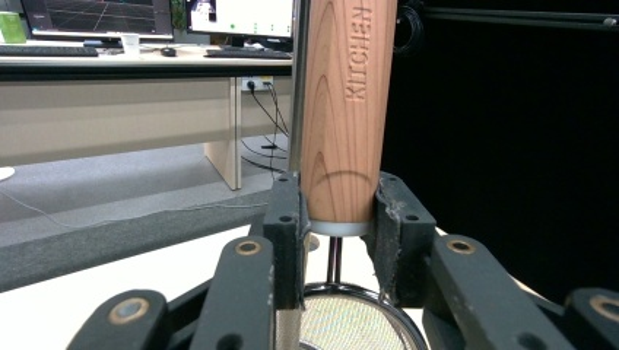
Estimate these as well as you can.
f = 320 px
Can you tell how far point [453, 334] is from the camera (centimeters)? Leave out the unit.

6.6

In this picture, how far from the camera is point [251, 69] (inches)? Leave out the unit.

51.4

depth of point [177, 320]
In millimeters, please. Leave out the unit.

63

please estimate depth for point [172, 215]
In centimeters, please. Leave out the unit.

161.7

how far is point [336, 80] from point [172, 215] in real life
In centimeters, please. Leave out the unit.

169.8

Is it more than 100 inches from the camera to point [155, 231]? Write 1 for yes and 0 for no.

0

